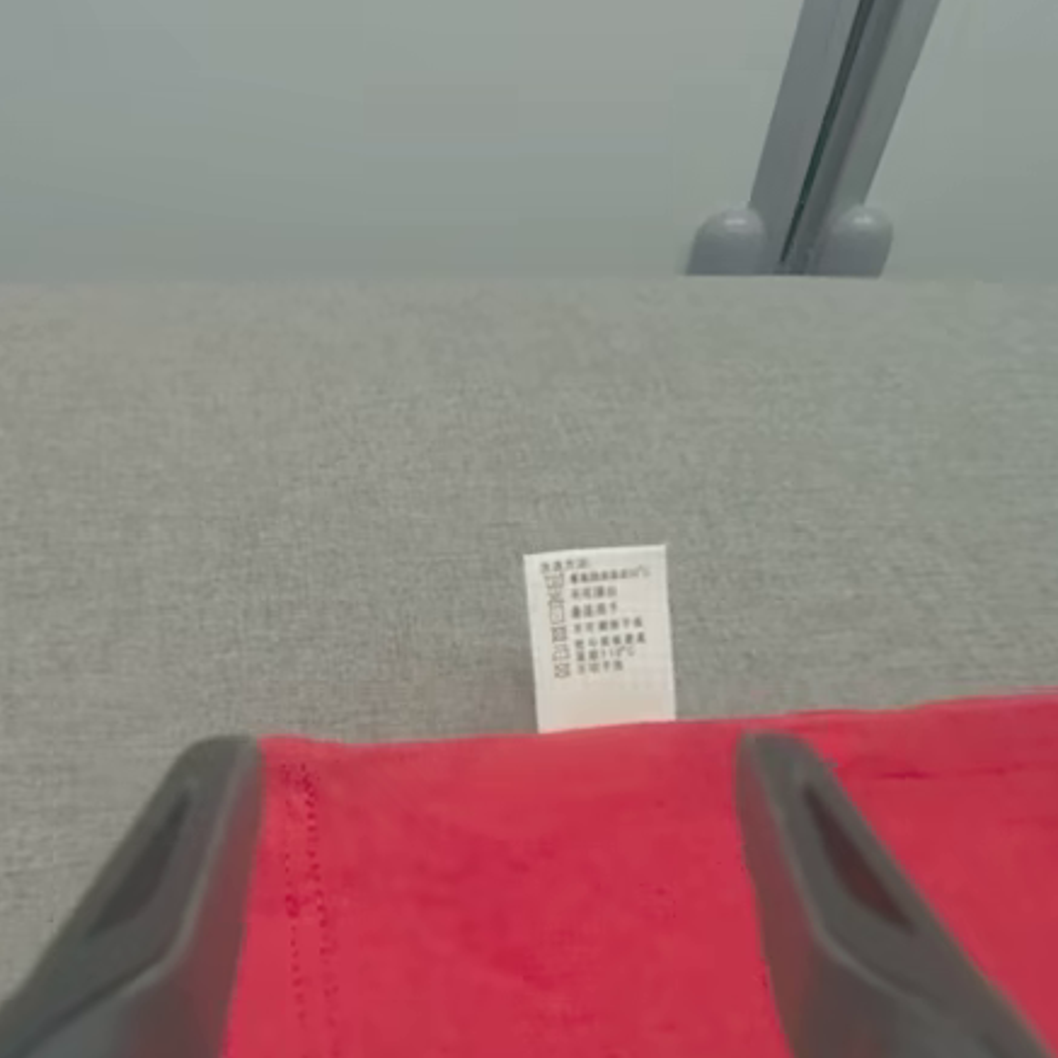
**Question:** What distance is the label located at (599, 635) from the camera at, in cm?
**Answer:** Somewhere near 21.4 cm.

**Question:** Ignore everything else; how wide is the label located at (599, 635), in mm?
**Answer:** 26 mm wide.

